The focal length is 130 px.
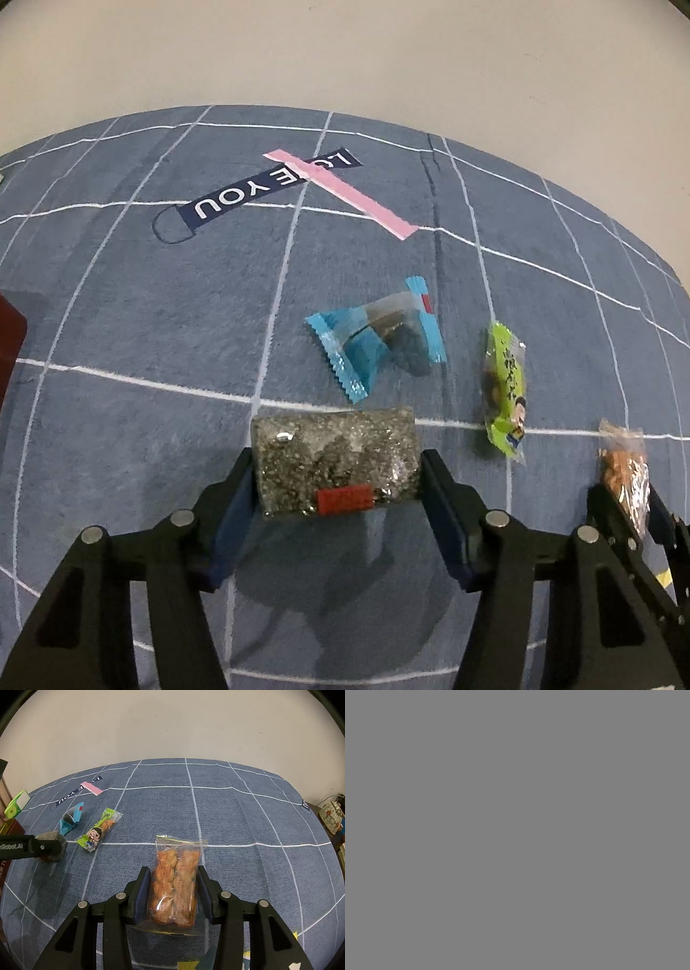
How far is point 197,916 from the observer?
9.9 cm

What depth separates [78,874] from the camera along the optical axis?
12.4 centimetres

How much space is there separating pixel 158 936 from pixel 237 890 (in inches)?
3.36

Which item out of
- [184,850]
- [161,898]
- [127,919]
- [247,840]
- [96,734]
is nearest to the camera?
[127,919]

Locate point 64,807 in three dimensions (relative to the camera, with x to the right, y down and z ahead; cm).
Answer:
(-23.1, -6.2, 21.2)

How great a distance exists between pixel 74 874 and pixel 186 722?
0.397 m

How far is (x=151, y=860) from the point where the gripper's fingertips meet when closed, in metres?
0.026

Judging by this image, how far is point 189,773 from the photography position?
262 mm

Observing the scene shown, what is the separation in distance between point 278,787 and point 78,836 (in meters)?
0.454

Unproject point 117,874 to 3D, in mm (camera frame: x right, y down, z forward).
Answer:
(-57, 40, 126)

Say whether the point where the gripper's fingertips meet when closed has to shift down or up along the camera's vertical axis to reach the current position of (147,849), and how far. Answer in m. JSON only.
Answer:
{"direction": "up", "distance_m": 0.022}

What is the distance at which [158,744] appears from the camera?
0.303 metres

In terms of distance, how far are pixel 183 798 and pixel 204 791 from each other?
43 millimetres

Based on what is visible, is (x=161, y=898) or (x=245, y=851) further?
(x=245, y=851)

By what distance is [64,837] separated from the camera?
159 mm

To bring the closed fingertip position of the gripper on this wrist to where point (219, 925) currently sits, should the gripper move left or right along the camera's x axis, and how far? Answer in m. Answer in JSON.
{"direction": "right", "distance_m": 0.041}

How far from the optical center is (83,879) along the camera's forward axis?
4.73 inches

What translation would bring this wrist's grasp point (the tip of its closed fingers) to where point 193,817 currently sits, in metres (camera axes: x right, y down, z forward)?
(0.028, -0.061, 0.046)

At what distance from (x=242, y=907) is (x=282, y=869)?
11.0 cm

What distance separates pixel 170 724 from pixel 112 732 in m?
0.169

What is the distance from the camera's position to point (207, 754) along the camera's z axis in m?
0.315

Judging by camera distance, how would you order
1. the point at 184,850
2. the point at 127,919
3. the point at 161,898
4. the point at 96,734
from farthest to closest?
the point at 96,734 → the point at 184,850 → the point at 161,898 → the point at 127,919

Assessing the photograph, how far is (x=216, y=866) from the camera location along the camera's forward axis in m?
0.130

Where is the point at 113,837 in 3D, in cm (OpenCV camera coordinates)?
(-7.3, 0.2, 15.7)

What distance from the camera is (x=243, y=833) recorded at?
0.156 metres

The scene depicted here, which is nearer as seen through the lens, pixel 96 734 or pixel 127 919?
pixel 127 919

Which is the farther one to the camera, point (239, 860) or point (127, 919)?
point (239, 860)
